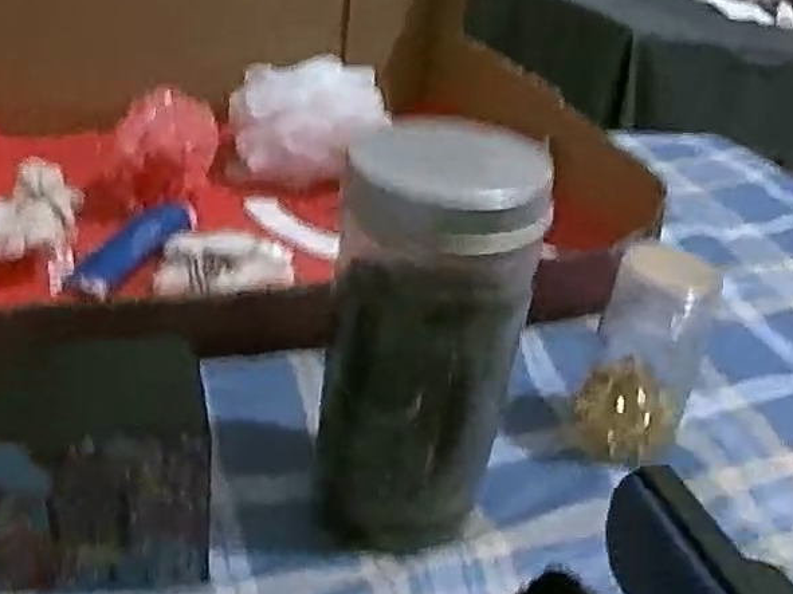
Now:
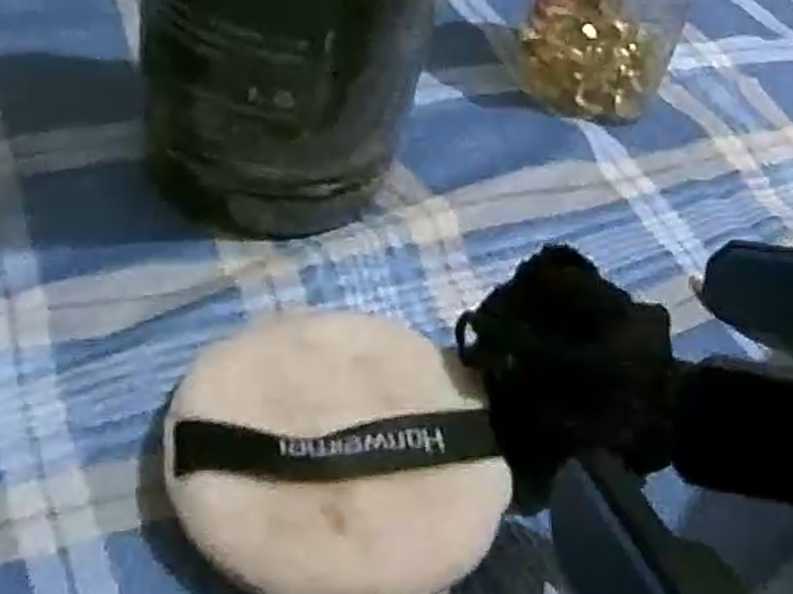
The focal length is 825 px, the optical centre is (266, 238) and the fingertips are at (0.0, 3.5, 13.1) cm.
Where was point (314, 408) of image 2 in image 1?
out of view
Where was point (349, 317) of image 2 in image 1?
out of view
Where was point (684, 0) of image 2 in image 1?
[688, 381]
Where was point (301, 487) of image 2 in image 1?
out of view
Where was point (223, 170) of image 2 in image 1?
[366, 514]
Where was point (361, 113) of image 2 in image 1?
[449, 486]
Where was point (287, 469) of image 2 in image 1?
out of view
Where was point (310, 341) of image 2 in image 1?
out of view
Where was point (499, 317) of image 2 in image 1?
out of view
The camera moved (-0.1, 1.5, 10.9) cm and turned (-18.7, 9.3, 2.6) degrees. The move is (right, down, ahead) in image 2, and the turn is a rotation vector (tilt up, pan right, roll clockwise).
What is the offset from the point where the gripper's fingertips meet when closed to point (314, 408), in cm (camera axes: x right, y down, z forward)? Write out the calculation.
Same point in image 1: out of view, so can't triangulate
Estimated depth ~ 12.4 cm
Right of the camera = (x - centre x) * depth / focal length = (314 - 266) * 12.4 / 825 = 0.7 cm
Down from the camera = (y - centre y) * depth / focal length = (408 - 238) * 12.4 / 825 = 2.6 cm
From the fingertips = (right, down, depth) - fingertips = (0.7, 2.6, 12.4) - (0.0, 3.5, 13.1) = (0.7, -0.9, -0.7) cm
Between the fingers? maybe
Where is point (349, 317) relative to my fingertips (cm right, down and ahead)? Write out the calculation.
Same point in image 1: out of view, so can't triangulate
Estimated depth ~ 14.0 cm
Right of the camera = (x - centre x) * depth / focal length = (349 - 266) * 14.0 / 825 = 1.4 cm
Down from the camera = (y - centre y) * depth / focal length = (317 - 238) * 14.0 / 825 = 1.3 cm
From the fingertips = (right, down, depth) - fingertips = (1.4, 1.3, 14.0) - (0.0, 3.5, 13.1) = (1.4, -2.2, 0.9) cm
Between the fingers? no
